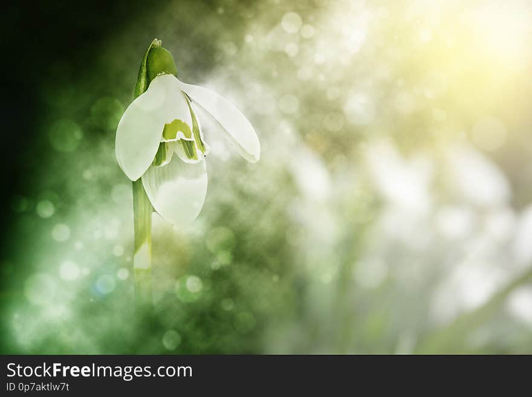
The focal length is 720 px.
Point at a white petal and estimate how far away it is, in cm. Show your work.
Pixel: (148, 124)
Endpoints: (123, 170), (175, 78)
Apparent span = √((175 - 123)² + (170 - 78)²) = 106 px
Real span ≈ 1.5 cm
Depth = focal length × real span / apparent span = 720 × 1.5 / 106 = 10.2 cm
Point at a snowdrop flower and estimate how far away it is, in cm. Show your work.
Pixel: (175, 137)
Endpoints: (159, 41), (184, 224)
Apparent span = √((184 - 159)² + (224 - 41)²) = 185 px
Real span ≈ 2.8 cm
Depth = focal length × real span / apparent span = 720 × 2.8 / 185 = 10.9 cm
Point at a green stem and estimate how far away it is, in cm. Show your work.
Pixel: (142, 250)
Endpoints: (139, 179), (145, 313)
Apparent span = √((145 - 139)² + (313 - 179)²) = 134 px
Real span ≈ 2.1 cm
Depth = focal length × real span / apparent span = 720 × 2.1 / 134 = 11.3 cm
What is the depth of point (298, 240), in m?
0.131
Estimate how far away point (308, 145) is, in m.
0.134
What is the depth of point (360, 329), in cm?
9.8
